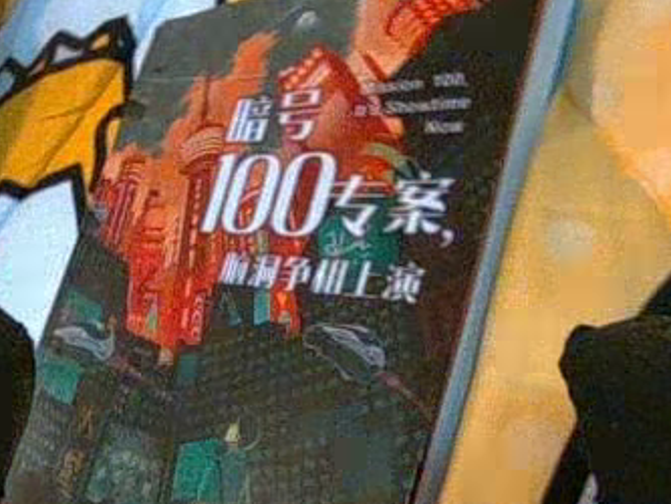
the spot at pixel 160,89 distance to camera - 26 cm
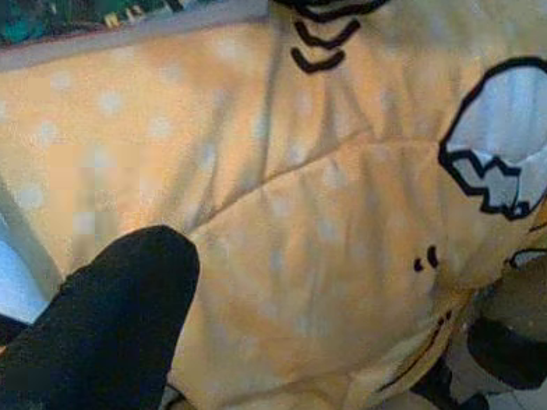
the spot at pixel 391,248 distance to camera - 32 cm
